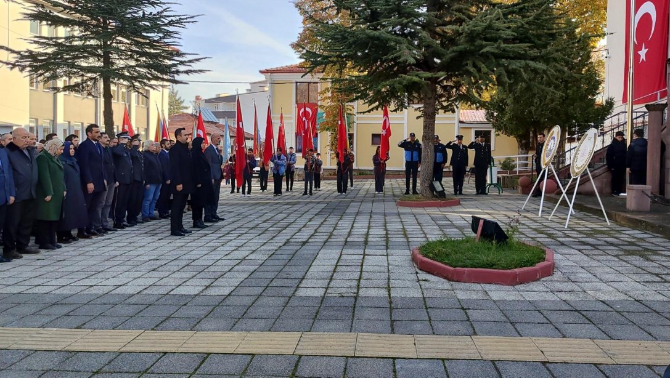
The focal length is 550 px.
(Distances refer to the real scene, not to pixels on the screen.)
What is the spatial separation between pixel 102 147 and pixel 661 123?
43.7ft

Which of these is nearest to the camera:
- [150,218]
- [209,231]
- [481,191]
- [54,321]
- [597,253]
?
[54,321]

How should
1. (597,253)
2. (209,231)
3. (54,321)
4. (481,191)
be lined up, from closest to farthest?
1. (54,321)
2. (597,253)
3. (209,231)
4. (481,191)

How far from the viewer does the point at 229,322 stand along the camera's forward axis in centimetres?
489

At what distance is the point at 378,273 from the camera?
6.80 metres

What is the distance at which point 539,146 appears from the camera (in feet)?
56.0

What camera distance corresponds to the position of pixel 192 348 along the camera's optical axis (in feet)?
13.8

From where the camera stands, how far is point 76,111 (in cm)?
3759

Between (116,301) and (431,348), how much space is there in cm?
340

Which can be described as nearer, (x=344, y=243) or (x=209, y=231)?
(x=344, y=243)

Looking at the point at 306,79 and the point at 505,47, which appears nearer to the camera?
the point at 505,47

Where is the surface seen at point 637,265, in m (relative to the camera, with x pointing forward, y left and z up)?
(7.21, -4.00, -1.01)

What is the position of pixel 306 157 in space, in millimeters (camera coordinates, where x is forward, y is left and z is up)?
(22953, 1193, 1336)

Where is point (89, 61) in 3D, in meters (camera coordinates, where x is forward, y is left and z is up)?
(20.91, 9.40, 4.88)

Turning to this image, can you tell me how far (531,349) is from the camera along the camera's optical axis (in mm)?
4125

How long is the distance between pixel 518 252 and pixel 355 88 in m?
9.51

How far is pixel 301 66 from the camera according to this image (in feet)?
71.9

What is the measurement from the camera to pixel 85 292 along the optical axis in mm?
6184

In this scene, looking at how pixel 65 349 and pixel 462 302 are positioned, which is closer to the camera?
pixel 65 349

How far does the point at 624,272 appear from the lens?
6.78 metres

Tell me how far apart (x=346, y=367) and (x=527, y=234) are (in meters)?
7.03

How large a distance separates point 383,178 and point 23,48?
2310 cm

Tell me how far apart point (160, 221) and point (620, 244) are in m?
10.0
